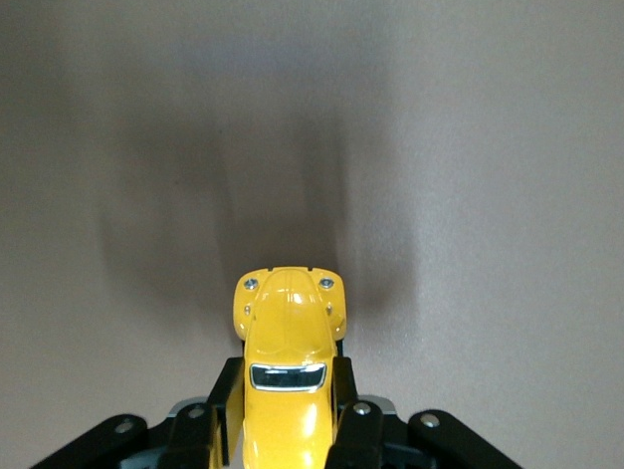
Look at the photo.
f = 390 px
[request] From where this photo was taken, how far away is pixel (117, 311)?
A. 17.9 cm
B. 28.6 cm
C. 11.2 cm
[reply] A. 17.9 cm
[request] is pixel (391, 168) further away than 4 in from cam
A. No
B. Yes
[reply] B. Yes
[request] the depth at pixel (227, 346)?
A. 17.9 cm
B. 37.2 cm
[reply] A. 17.9 cm
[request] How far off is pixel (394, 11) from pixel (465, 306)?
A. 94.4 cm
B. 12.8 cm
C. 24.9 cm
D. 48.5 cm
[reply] B. 12.8 cm
